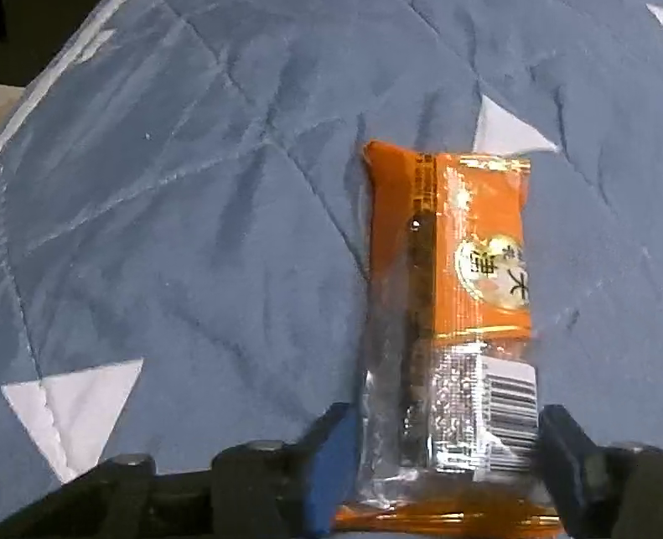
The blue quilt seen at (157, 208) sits 197 millimetres from the camera.
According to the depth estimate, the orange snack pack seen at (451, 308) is 156 millimetres from the camera.
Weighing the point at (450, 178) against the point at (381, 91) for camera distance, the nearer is the point at (450, 178).
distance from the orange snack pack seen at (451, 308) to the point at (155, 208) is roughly 101 millimetres
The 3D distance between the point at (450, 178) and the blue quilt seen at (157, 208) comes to 93 millimetres.
